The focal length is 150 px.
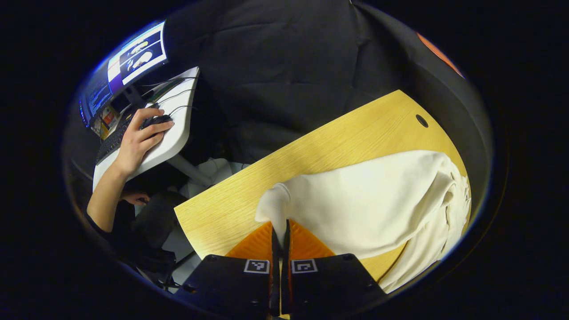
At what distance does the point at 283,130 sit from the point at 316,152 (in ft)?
2.298

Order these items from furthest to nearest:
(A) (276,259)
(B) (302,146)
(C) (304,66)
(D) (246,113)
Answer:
(D) (246,113), (C) (304,66), (B) (302,146), (A) (276,259)

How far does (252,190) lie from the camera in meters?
0.182

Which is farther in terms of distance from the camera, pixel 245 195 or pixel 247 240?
pixel 245 195

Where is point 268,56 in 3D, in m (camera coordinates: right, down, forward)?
(-0.063, -0.495, 0.416)

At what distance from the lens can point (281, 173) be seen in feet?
0.635

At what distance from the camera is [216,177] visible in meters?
1.051

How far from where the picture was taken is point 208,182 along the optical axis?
990mm

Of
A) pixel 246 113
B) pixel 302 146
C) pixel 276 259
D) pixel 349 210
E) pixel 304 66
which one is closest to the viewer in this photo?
pixel 276 259

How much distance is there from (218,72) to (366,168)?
0.710 metres

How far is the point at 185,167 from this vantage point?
73.8 centimetres

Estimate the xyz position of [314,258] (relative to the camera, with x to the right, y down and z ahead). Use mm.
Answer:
(18, 65, 66)

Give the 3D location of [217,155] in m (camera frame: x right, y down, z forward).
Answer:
(-0.557, -0.081, 1.103)

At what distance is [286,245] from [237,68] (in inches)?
27.38

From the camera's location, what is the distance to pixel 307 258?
0.074 m

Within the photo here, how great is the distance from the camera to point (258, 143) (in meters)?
1.007

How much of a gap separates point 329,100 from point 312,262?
2.408 ft

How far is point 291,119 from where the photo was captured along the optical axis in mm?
771

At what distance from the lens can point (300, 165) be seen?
19.8 centimetres

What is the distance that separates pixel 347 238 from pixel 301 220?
6.7 centimetres

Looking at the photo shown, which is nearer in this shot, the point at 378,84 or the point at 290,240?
the point at 290,240

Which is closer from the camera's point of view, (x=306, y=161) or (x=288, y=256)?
(x=288, y=256)

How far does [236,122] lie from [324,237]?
0.852 meters
